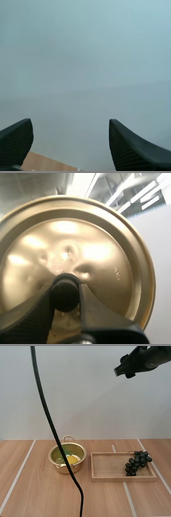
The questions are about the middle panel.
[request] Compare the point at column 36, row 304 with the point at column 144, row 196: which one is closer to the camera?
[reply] The point at column 36, row 304.
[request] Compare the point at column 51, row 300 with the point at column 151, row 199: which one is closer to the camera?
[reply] The point at column 51, row 300.
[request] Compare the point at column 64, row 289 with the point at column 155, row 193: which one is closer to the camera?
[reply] The point at column 64, row 289.
